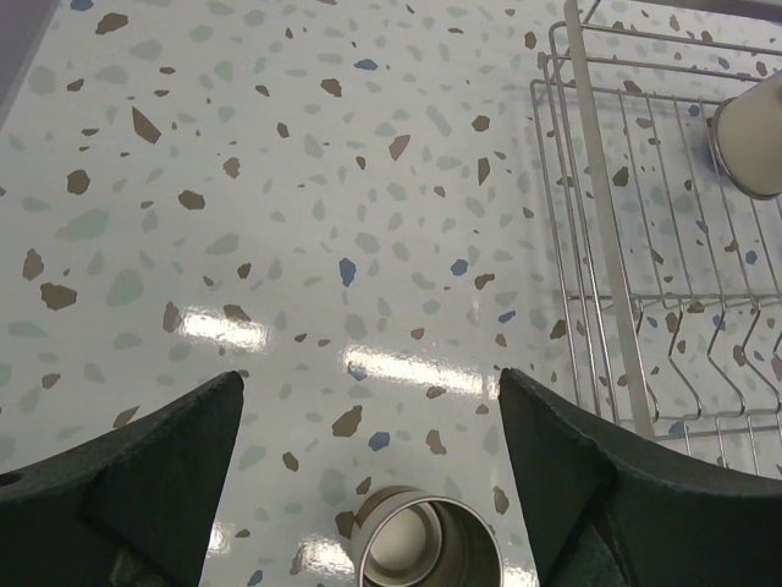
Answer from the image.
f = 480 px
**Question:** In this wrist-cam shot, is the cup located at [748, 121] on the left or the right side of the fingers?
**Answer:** Right

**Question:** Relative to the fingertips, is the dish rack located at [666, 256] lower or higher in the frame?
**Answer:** Higher

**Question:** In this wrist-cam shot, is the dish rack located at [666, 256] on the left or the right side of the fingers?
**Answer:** Right

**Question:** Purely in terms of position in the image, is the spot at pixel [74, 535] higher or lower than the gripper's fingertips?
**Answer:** Lower

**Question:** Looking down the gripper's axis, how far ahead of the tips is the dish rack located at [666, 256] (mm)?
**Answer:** 228 mm

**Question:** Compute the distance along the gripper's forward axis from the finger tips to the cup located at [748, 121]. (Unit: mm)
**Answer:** 302 mm

